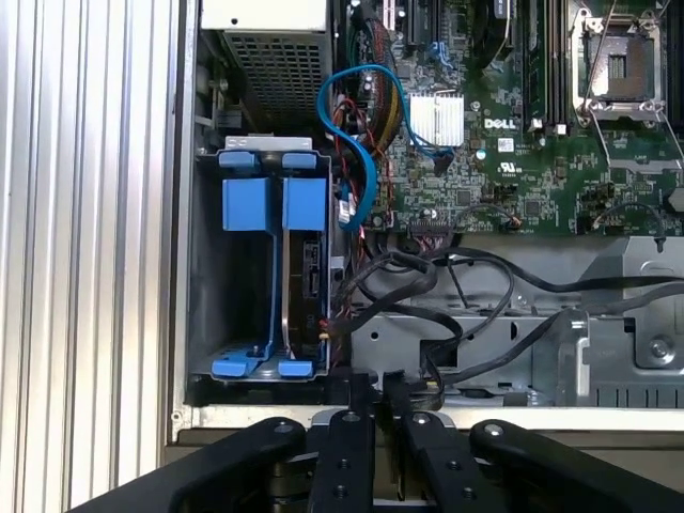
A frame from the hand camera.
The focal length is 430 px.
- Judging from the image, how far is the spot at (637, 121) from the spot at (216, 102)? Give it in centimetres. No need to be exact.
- Estimated: 34 centimetres.
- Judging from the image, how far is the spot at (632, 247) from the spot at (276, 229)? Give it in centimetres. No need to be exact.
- Estimated: 23 centimetres.
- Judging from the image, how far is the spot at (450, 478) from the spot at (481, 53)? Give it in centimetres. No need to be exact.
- Estimated: 32 centimetres.
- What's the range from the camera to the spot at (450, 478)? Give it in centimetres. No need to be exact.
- The spot at (450, 478) sits about 8 centimetres away.
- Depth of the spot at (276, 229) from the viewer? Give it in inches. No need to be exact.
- 9 inches.
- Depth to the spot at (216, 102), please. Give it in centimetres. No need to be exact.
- It's roughly 23 centimetres from the lens.
